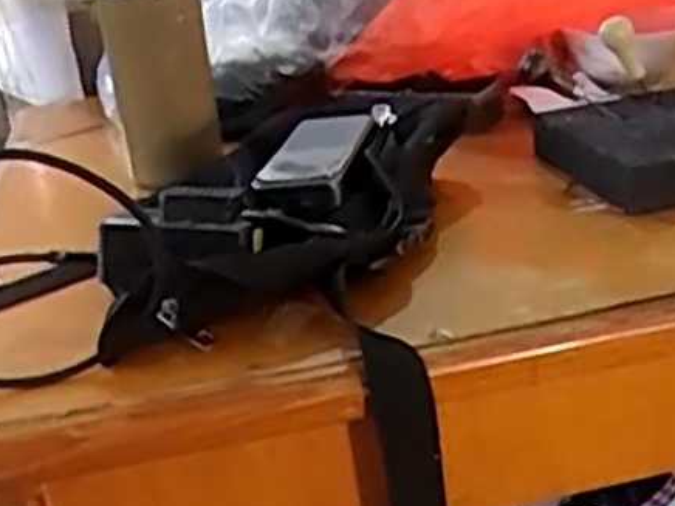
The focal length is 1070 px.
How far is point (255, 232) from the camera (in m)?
0.597
